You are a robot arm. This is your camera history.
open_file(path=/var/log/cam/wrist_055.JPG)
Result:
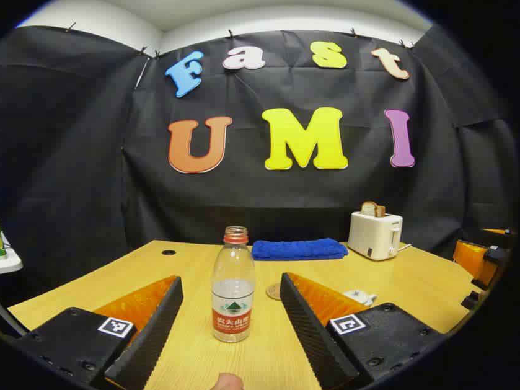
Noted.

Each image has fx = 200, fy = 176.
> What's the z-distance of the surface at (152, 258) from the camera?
Approx. 51.3 centimeters.
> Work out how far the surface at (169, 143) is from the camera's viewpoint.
Approx. 77.8 centimeters.
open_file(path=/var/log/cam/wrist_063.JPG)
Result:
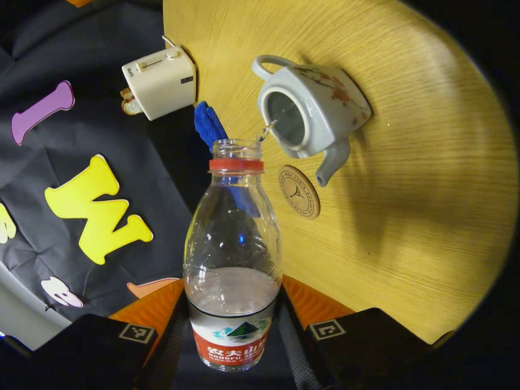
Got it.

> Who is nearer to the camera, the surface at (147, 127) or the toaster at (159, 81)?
The toaster at (159, 81).
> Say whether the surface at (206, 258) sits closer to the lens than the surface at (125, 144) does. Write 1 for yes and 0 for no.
1
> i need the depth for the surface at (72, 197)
Approx. 42.1 centimeters.
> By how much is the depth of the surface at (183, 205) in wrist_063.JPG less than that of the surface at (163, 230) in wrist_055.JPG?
21.7 centimeters.
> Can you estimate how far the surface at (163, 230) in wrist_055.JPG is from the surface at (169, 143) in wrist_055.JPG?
Approx. 44.5 centimeters.
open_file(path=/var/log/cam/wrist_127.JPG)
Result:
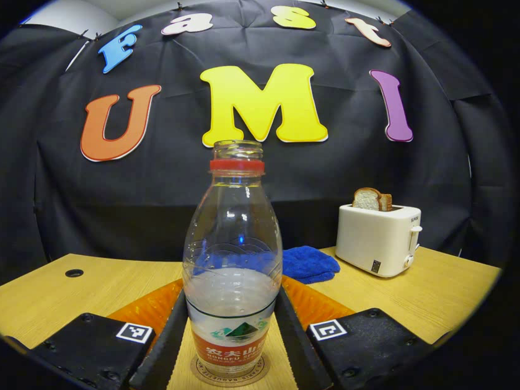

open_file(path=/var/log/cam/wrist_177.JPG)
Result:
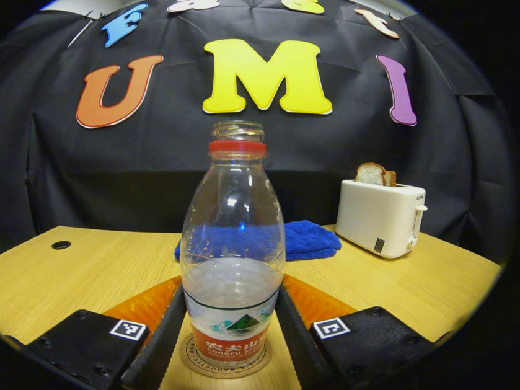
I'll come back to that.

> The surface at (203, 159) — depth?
Approx. 43.1 centimeters.
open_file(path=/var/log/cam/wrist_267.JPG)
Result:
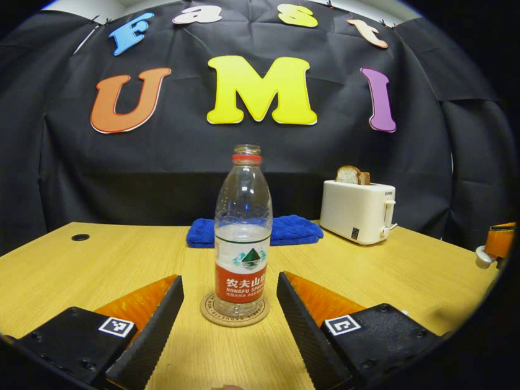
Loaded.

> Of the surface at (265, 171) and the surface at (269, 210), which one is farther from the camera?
The surface at (265, 171).
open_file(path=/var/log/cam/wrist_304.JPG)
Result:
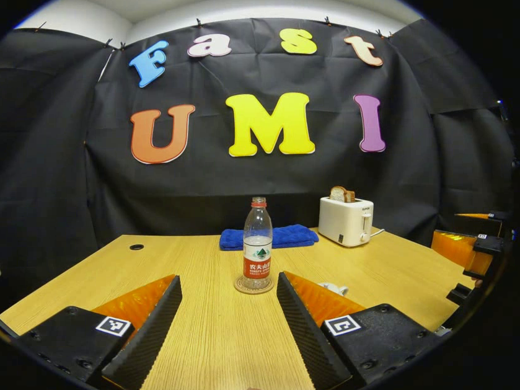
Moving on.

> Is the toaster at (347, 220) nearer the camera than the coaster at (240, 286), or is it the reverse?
The coaster.
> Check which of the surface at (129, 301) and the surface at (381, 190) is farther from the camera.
The surface at (381, 190).
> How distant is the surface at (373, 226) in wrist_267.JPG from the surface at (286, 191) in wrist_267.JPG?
Approx. 27.0 centimeters.
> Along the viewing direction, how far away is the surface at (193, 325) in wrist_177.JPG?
Approx. 9.2 centimeters.
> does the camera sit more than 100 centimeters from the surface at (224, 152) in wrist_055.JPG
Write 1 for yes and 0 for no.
0
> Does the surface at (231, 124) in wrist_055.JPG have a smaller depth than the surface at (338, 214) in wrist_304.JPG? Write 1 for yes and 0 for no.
0
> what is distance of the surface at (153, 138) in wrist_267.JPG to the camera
Approx. 49.1 centimeters.
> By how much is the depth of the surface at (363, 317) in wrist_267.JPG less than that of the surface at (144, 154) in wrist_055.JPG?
68.6 centimeters.
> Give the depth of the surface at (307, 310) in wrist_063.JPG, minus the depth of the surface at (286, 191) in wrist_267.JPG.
-48.6 centimeters.
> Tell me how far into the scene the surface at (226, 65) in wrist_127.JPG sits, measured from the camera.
Approx. 46.9 centimeters.
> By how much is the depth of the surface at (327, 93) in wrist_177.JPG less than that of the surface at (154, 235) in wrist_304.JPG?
27.7 centimeters.
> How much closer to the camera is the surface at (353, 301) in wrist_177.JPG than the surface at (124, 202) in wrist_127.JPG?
22.4 centimeters.
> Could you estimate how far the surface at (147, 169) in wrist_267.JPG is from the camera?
Approx. 49.2 centimeters.
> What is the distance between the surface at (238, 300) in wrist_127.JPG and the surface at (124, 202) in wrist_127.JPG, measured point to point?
Approx. 48.8 centimeters.
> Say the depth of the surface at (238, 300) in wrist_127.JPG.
Approx. 8.9 centimeters.
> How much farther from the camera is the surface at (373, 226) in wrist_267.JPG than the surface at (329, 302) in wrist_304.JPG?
30.0 centimeters.
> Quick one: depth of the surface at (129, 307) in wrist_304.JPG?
Approx. 8.0 centimeters.
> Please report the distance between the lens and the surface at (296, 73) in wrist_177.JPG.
Approx. 43.1 centimeters.
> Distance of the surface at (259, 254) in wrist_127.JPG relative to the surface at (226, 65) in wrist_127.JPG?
Approx. 61.3 centimeters.
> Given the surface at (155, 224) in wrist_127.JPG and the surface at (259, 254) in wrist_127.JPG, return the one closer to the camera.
The surface at (259, 254) in wrist_127.JPG.
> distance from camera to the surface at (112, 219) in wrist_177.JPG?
Approx. 42.7 centimeters.
